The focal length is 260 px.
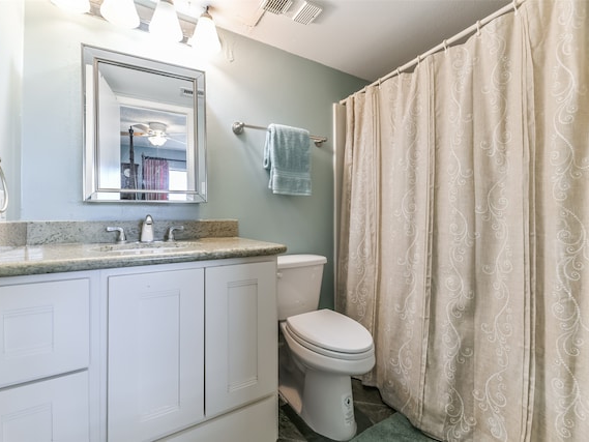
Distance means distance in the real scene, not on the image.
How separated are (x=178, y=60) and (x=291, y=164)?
832 mm

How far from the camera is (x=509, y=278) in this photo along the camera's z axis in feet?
3.45

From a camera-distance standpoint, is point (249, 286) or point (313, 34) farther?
point (313, 34)

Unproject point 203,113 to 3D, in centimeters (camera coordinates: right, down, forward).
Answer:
(-51, -60, 141)

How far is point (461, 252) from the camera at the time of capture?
3.92 feet

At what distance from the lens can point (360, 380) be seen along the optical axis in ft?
5.36

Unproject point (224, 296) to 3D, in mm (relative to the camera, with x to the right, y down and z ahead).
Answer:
(-274, 290, 975)

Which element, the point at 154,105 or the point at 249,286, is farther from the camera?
the point at 154,105

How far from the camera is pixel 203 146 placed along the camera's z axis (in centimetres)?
140

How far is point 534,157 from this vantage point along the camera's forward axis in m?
1.01

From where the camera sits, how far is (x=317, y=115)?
73.7 inches

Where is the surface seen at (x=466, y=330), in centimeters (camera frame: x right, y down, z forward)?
(76, 49, 118)

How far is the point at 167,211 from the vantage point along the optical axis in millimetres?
1347

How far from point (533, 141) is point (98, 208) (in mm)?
1849

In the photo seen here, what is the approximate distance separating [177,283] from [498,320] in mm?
1260

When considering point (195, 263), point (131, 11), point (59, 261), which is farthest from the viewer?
point (131, 11)

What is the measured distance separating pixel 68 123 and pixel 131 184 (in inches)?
14.2

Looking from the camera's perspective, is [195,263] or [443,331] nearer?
[195,263]

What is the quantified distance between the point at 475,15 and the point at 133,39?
1.78 m

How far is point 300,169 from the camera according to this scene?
165cm

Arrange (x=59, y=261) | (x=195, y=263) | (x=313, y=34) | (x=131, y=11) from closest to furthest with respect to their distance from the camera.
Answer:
(x=59, y=261) < (x=195, y=263) < (x=131, y=11) < (x=313, y=34)

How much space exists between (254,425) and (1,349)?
894 mm

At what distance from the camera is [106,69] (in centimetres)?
118
